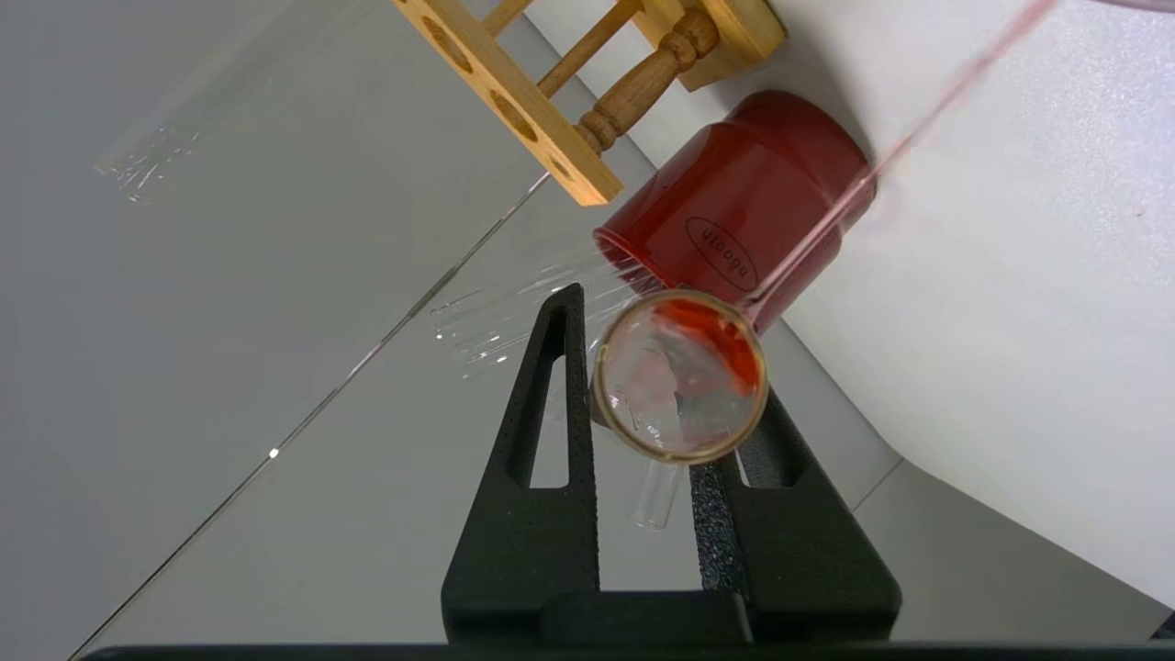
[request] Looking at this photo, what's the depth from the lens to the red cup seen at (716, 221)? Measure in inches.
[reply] About 8.5 inches.
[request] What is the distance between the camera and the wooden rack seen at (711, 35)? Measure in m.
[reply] About 0.210 meters.
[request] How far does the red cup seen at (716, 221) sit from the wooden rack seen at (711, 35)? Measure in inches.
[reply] About 2.6 inches.
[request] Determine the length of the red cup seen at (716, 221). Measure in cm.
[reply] About 9.0 centimeters.
